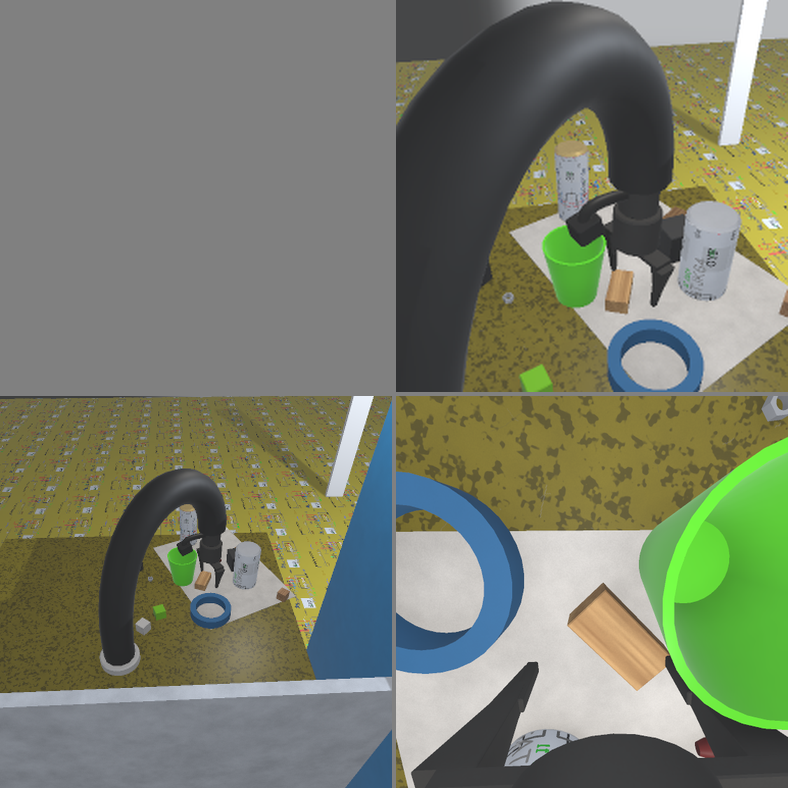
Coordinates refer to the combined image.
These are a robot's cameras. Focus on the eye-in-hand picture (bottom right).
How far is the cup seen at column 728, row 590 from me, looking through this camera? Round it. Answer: The cup seen at column 728, row 590 is at a depth of 14 centimeters.
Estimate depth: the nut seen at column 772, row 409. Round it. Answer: The nut seen at column 772, row 409 sits 12 centimeters from the camera.
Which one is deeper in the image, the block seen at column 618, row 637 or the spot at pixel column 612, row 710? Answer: Of the spot at pixel column 612, row 710 and the block seen at column 618, row 637, the more remote from the camera is the spot at pixel column 612, row 710.
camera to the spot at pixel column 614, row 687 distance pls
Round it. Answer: From the lens, the spot at pixel column 614, row 687 is about 17 centimeters away.
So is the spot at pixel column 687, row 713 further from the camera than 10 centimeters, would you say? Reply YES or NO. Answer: YES.
